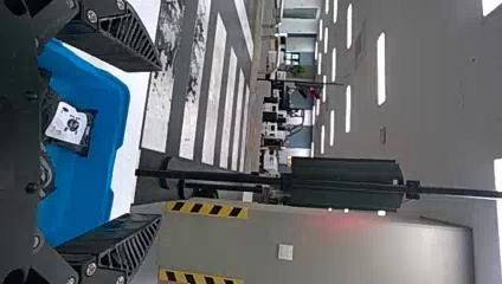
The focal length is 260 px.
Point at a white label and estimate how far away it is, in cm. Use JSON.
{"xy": [66, 127], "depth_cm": 39.4}
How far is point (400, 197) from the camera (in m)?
1.62
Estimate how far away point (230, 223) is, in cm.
238.4
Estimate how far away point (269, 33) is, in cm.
870.1
